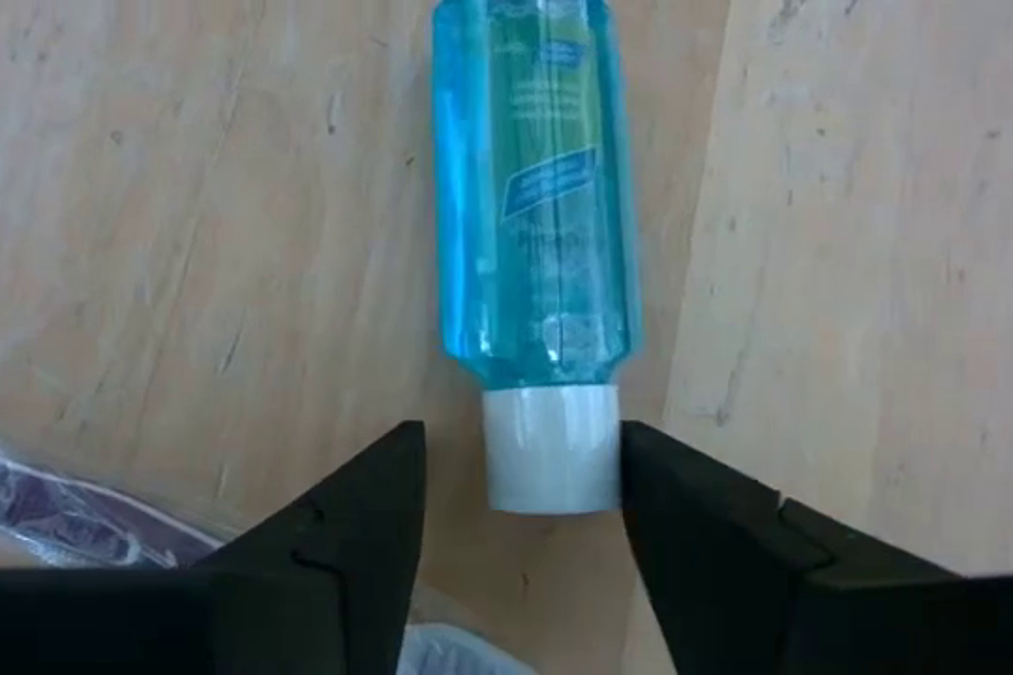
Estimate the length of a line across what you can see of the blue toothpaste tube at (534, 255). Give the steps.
Physical size: about 3.1 cm
Edge pixels: (439, 260), (634, 251)
Apparent size = sqrt((634 - 439)^2 + (260 - 251)^2) = 195 px
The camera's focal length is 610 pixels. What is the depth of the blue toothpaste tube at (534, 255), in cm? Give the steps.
Depth = focal length * physical size / apparent size = 610 * 3.1 / 195 = 9.7 cm
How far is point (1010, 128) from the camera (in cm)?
13.2
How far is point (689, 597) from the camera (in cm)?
7.9
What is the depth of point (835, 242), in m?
0.122
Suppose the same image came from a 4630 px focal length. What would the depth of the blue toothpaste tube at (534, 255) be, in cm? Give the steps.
Depth = focal length * physical size / apparent size = 4630 * 3.1 / 195 = 73.6 cm
